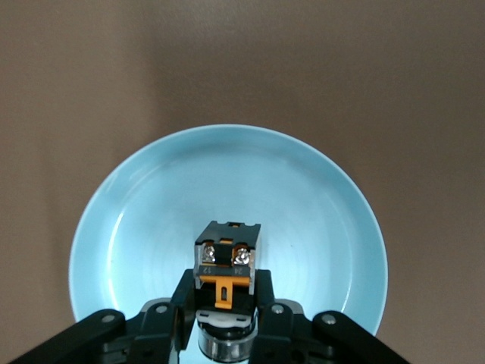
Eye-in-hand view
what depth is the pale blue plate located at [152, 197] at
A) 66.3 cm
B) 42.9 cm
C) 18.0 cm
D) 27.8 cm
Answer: C)
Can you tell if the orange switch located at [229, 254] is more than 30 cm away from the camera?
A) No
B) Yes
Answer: A)
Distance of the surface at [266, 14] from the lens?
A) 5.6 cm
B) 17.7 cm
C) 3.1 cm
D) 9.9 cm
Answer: B)
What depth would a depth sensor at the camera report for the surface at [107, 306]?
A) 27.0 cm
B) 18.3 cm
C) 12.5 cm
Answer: B)
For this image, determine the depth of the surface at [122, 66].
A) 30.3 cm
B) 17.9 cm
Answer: B)
